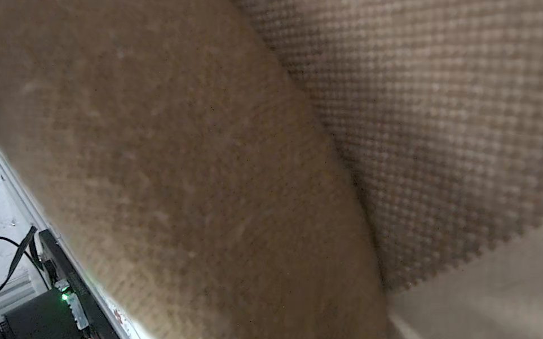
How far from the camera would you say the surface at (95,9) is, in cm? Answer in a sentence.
The surface at (95,9) lies at roughly 7.0 centimetres from the camera.

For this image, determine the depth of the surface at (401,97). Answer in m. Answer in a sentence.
In this image, the depth of the surface at (401,97) is roughly 0.067 metres.

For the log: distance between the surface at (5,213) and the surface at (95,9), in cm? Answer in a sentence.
The real-world distance between the surface at (5,213) and the surface at (95,9) is approximately 73.4 centimetres.

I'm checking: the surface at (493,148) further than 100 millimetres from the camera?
No

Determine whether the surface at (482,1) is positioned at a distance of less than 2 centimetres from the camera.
No

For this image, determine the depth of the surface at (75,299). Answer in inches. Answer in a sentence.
The surface at (75,299) appears at a camera distance of 15.5 inches.

